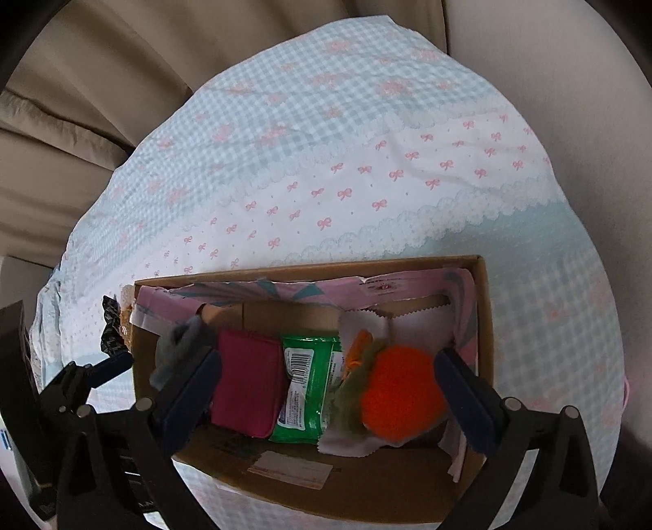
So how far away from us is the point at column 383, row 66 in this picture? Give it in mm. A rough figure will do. 278 mm
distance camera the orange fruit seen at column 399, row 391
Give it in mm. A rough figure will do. 147 mm
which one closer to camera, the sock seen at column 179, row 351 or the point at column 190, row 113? the sock seen at column 179, row 351
